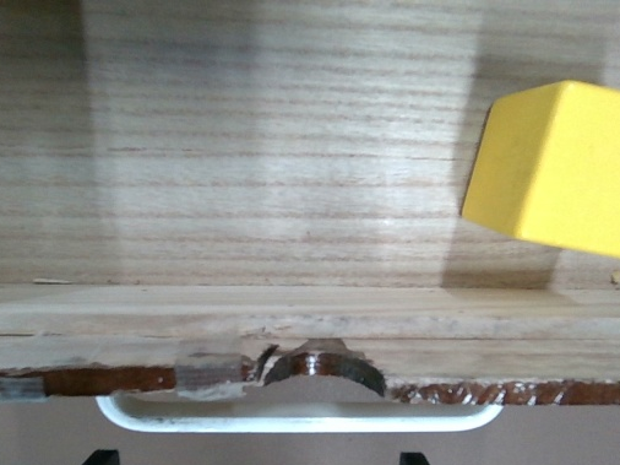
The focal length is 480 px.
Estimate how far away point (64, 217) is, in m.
0.195
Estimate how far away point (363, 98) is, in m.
0.188
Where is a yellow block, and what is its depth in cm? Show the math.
Pixel: (574, 166)
Edges: (560, 247), (594, 86)
Span in pixels = √((594 − 560)² + (247 − 86)²) = 165 px
Actual span ≈ 4.9 cm
Distance = focal length × actual span ÷ span in pixels = 480 × 4.9 ÷ 165 = 14.3 cm
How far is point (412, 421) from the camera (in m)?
0.197
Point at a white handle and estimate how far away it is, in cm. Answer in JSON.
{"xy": [299, 417], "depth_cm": 19.4}
